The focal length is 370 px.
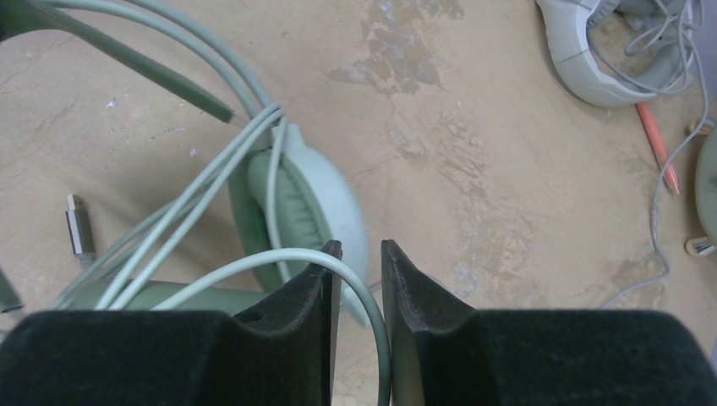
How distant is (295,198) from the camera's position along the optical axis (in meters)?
0.190

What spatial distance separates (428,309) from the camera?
3.08 inches

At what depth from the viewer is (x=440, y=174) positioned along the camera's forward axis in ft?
1.219

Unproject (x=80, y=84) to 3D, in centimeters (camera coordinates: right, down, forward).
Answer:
(-22.5, -9.9, 28.7)

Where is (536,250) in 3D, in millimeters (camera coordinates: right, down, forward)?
(186, 45, 398)

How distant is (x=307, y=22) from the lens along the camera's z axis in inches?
13.55

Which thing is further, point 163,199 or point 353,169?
point 353,169

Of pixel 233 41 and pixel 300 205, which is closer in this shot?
pixel 300 205

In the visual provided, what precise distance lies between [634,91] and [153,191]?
0.494 metres

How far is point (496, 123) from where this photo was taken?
0.396m

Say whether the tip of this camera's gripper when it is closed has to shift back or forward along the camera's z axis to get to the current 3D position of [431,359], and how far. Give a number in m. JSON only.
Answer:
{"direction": "back", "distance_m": 0.098}

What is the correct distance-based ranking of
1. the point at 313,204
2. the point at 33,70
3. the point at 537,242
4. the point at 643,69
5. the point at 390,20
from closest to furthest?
the point at 313,204 < the point at 33,70 < the point at 390,20 < the point at 537,242 < the point at 643,69

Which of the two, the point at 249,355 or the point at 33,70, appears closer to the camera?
the point at 249,355

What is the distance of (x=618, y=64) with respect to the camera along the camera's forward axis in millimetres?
438

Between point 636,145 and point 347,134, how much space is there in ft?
1.212

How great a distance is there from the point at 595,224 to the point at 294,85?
1.210ft

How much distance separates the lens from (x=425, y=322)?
0.069 metres

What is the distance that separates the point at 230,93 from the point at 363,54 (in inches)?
5.22

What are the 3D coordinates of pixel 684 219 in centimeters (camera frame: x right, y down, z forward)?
(40.8, 1.3, 46.4)

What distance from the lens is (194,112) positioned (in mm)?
309

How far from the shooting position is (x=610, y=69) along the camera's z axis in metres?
0.431

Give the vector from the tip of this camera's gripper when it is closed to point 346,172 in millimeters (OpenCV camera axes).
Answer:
(-16, -50, 194)

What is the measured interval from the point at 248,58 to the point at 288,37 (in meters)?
0.043

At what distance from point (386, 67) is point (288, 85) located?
0.327 feet

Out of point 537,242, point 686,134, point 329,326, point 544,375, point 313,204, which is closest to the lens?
point 544,375

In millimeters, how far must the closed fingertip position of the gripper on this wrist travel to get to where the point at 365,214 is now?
196

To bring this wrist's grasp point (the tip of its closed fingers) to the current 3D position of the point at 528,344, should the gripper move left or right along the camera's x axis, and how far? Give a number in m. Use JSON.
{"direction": "right", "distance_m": 0.016}
